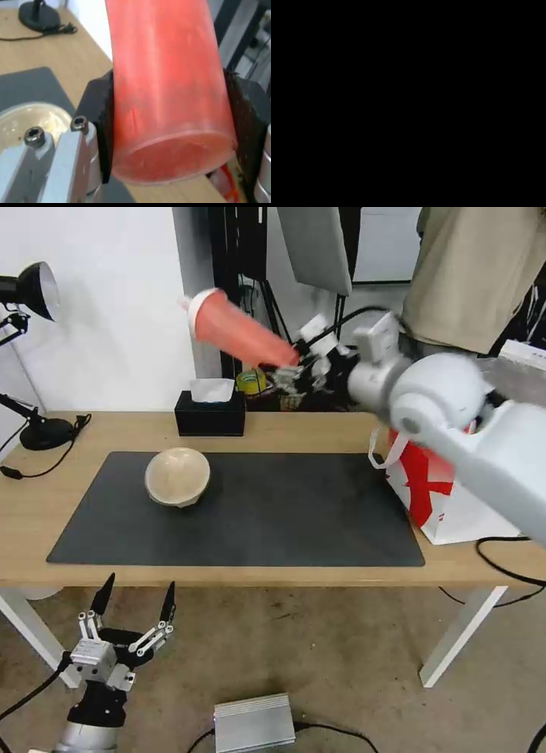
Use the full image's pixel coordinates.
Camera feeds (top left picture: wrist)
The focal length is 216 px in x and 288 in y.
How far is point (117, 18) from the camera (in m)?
0.117
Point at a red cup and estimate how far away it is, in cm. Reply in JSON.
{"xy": [164, 54], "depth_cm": 10.2}
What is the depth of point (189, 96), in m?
0.097
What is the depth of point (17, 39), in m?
0.710
